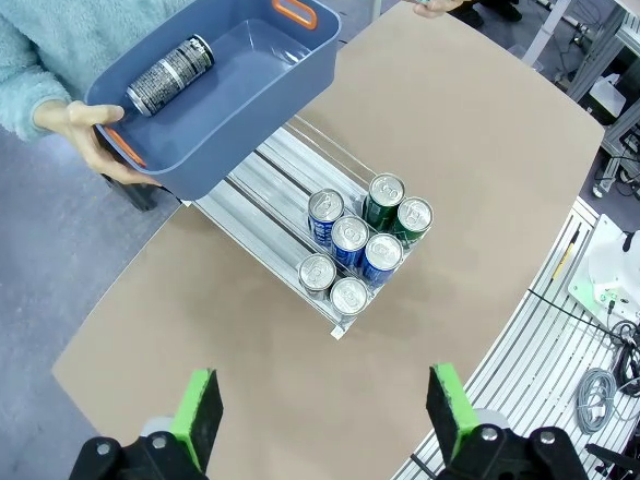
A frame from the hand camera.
The black can at [172, 76] and the dispenser at [263, 183]: which is further from the camera?
the dispenser

How far are the dispenser at [263, 183] and the black can at [172, 76] from each other?
297 mm

Check if pixel [625, 57] is closer to camera than pixel [480, 183]. Return a boolean.
false

Let me know the depth of pixel [216, 51].
491 mm

